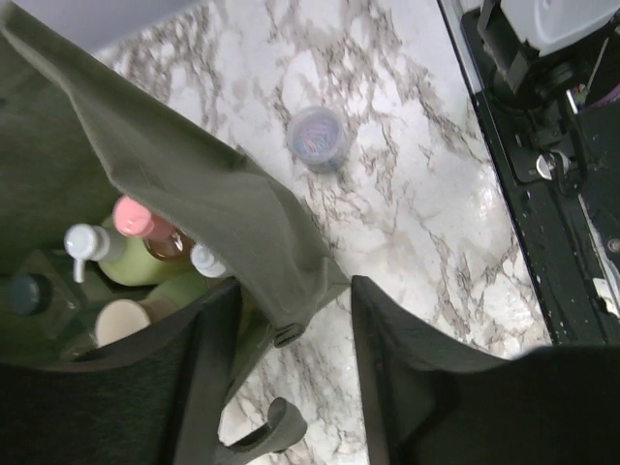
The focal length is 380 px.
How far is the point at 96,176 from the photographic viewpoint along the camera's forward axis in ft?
1.069

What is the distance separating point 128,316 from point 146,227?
7.2cm

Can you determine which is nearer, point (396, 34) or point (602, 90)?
point (602, 90)

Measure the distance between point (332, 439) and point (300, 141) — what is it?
0.326 metres

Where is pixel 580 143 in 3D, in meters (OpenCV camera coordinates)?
(0.261, -0.091, 0.367)

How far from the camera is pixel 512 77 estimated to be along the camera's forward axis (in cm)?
29.5

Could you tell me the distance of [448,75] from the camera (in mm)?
418

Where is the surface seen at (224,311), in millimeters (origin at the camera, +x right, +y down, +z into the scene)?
(-28, 23, 118)

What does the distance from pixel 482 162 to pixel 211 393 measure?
1.261 ft

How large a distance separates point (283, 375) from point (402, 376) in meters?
0.394

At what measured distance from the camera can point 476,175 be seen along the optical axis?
40.3 cm

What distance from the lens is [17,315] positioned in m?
0.333

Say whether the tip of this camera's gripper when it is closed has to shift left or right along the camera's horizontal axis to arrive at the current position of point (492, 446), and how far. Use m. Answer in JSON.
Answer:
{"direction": "right", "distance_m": 0.027}

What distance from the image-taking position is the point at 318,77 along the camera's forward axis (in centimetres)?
45.4

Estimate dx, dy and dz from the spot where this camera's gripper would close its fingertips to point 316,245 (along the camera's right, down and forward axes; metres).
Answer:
(0.010, -0.010, 0.250)

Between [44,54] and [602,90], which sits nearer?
[44,54]

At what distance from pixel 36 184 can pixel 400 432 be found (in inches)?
13.22

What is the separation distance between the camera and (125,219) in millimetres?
261

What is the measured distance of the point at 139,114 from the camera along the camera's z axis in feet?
0.796

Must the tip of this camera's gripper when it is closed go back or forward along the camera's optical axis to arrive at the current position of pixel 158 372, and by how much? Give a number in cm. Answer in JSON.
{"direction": "back", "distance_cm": 8.1}

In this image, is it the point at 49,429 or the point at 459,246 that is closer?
the point at 49,429

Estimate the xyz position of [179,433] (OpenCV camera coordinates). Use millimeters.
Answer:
(-28, 41, 78)

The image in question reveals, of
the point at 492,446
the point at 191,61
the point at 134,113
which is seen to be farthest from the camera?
the point at 191,61

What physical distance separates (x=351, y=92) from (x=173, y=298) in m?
0.301

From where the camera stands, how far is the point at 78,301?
0.321 metres

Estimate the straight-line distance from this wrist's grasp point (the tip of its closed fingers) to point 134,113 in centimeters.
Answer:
16.9

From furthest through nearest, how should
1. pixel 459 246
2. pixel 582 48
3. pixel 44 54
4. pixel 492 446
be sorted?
pixel 459 246 > pixel 582 48 > pixel 44 54 > pixel 492 446
